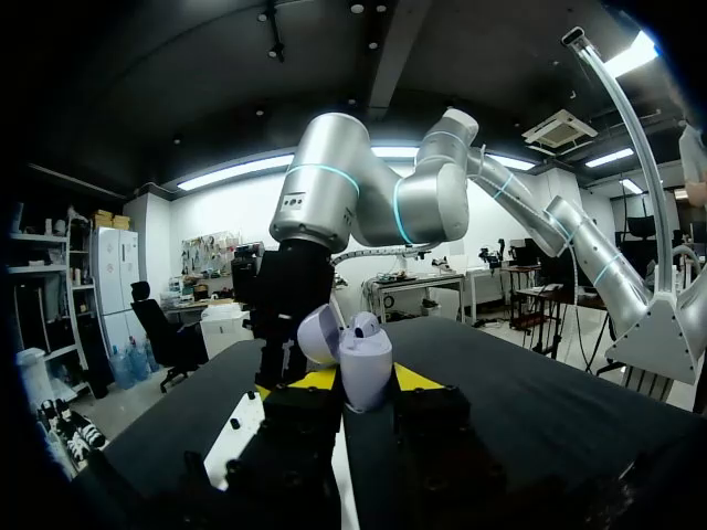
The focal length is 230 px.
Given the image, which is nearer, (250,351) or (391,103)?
(250,351)

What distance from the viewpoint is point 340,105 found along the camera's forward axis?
2579 millimetres

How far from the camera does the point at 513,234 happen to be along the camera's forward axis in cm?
335.9

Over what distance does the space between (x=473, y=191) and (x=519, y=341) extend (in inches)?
95.32

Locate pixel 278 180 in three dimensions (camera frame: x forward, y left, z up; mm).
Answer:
(2997, 1322, 1424)

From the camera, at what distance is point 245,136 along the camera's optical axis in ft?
8.26

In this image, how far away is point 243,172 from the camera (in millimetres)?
2702

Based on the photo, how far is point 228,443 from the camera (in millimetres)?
182

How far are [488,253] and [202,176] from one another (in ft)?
13.60

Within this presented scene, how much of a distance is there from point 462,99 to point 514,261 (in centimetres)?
252.3

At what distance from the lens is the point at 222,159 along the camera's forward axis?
8.222 ft

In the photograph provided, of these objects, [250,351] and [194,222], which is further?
[194,222]

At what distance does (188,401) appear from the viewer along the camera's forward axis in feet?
0.88

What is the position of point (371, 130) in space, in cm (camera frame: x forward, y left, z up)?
(275.9, -2.5, 203.9)

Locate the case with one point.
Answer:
(356, 351)

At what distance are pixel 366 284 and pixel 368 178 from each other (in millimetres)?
2532

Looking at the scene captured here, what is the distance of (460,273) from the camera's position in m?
2.52

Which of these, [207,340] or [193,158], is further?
[193,158]
